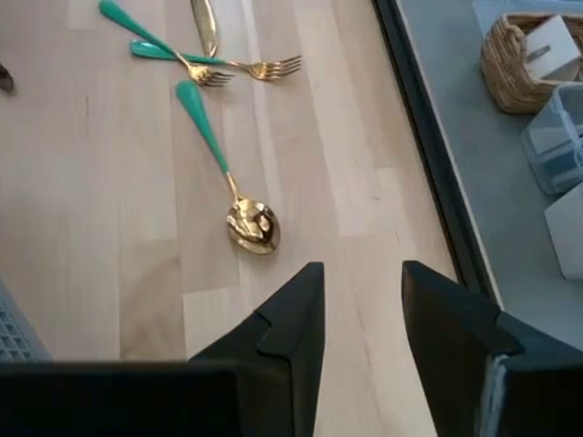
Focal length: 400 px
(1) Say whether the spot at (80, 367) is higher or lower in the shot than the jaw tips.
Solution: lower
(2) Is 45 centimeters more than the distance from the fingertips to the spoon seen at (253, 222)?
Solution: yes
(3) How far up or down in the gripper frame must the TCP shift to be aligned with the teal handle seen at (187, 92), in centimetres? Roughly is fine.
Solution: 3 up
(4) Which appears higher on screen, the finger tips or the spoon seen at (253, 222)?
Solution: the spoon seen at (253, 222)
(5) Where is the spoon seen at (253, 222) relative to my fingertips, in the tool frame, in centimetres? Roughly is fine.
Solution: 7 left / 7 down / 21 forward
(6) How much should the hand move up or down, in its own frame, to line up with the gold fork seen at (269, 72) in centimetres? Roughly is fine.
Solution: 5 up
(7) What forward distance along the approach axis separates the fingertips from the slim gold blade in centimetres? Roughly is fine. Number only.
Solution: 37
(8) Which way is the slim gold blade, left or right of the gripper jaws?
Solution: left
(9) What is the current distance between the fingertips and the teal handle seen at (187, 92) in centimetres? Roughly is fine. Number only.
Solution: 34
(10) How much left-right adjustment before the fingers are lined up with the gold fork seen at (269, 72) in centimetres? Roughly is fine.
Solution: 7 left
